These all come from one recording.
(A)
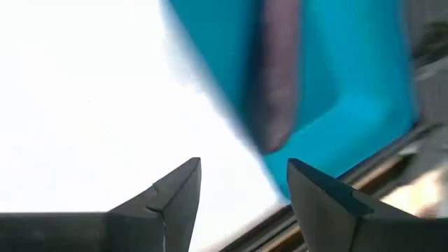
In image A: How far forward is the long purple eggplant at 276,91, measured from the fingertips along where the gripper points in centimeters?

8.3 cm

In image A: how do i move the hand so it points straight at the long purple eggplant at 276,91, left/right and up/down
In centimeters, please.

3.1 cm to the right, 1.9 cm up

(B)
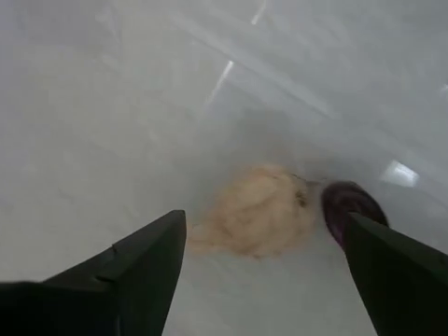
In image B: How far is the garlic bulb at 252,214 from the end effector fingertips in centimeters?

1.0 cm

